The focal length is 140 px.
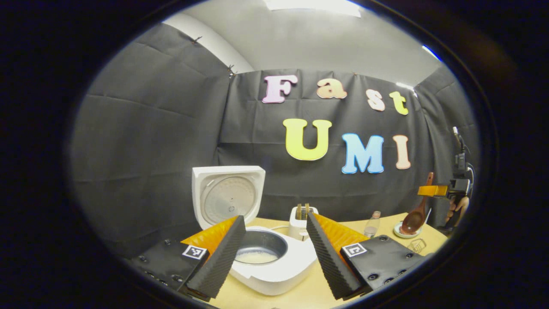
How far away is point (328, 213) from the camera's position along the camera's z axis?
0.848 m

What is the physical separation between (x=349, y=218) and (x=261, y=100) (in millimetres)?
1252

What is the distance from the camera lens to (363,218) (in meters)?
0.776

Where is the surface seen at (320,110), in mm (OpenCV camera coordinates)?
(335, -395, 946)

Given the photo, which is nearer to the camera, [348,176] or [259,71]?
[348,176]

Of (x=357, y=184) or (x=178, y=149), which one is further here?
(x=357, y=184)

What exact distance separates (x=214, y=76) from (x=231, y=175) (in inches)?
42.90

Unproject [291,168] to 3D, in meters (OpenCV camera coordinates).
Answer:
(0.106, 0.091, 0.931)

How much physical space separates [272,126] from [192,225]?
984 millimetres

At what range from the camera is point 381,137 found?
82.5 centimetres

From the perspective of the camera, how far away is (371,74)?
6.252ft

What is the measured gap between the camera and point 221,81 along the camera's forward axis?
1.002m

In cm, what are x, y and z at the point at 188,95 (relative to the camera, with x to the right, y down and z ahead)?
(-59.0, -46.9, 70.3)

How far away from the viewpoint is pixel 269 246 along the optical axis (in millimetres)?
420

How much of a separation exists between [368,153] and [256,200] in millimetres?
863

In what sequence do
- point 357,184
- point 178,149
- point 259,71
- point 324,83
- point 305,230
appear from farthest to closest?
1. point 259,71
2. point 324,83
3. point 357,184
4. point 178,149
5. point 305,230

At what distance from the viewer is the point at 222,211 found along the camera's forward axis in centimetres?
37.1

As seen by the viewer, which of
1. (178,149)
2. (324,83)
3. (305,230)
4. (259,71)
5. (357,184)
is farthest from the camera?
(259,71)

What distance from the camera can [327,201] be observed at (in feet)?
2.826

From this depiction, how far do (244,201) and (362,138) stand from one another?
3.032 ft

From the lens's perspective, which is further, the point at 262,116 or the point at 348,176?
the point at 262,116

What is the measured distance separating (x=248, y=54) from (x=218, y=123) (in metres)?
2.241

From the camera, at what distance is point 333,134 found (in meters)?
0.911
